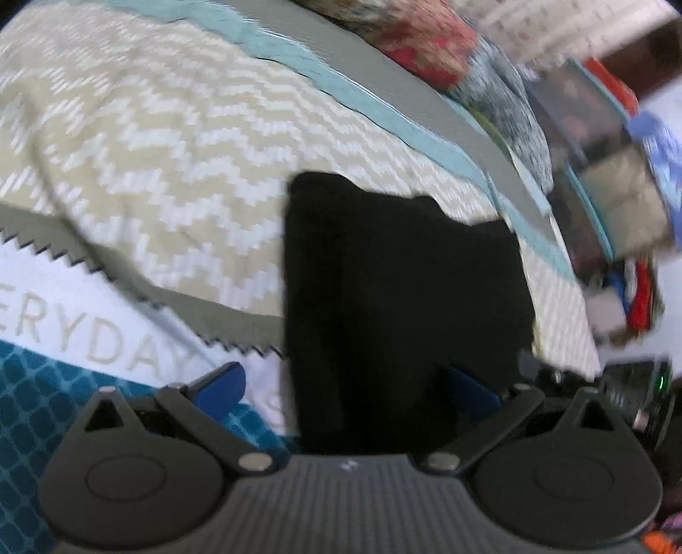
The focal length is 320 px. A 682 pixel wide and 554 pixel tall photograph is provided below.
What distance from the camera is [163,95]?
14.5 cm

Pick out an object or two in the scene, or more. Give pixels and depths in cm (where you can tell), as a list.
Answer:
- bedspread (179, 179): 14.4 cm
- pants (401, 290)

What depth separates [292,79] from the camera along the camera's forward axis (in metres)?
0.259

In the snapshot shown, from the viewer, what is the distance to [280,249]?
0.563 ft

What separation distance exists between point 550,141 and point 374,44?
2.773ft

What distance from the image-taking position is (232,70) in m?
0.209

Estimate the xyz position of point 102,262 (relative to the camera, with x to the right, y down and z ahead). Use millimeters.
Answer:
(-102, -13, 102)

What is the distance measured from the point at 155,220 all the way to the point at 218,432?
107 mm

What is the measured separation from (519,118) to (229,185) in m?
0.850

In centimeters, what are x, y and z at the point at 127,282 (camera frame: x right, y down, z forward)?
(-9.1, -0.4, 10.8)

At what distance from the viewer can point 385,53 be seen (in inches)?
19.25

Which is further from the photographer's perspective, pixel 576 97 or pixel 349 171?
pixel 576 97

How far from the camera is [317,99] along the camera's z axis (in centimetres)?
27.1

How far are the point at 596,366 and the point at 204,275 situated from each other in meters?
0.836

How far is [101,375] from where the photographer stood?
91mm

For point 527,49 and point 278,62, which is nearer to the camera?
point 278,62

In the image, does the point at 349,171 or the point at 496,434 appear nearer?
the point at 496,434

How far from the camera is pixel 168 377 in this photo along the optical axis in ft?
0.362
